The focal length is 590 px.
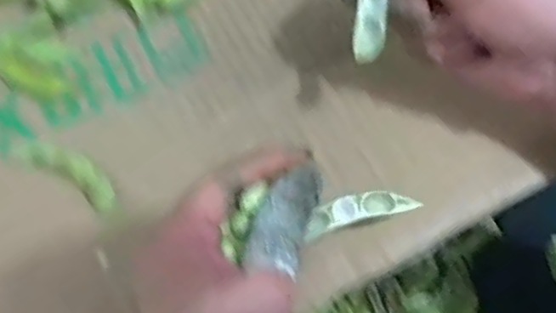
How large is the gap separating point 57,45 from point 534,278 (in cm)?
44.2

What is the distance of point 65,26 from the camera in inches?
13.68

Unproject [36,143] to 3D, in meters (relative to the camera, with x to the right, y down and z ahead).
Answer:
(-0.135, -0.007, 0.328)

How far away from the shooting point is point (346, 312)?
52.1 cm

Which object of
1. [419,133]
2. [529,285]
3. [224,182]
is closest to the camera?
[224,182]

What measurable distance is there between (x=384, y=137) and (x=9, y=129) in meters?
0.210

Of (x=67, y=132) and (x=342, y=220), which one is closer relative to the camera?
(x=342, y=220)

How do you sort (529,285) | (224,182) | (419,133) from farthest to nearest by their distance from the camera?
(529,285)
(419,133)
(224,182)

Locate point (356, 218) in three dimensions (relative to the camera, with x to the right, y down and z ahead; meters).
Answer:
(0.037, 0.029, 0.277)

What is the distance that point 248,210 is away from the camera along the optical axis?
26.9 centimetres

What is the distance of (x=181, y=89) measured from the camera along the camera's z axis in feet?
1.119

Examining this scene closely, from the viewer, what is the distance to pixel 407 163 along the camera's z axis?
0.318m

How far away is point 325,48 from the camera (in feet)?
1.129

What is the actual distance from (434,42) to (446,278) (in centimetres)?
32.7

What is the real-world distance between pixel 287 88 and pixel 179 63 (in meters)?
0.066

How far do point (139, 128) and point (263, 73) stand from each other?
0.078 metres

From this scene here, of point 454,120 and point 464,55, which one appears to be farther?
point 454,120

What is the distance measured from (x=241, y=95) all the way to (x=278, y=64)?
29mm

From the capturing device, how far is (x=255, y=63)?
34.4 cm

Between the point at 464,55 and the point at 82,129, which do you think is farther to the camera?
the point at 82,129

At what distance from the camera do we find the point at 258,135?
0.329m

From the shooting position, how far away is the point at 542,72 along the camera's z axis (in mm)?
263

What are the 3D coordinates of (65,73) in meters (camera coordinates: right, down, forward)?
(-0.123, -0.048, 0.342)
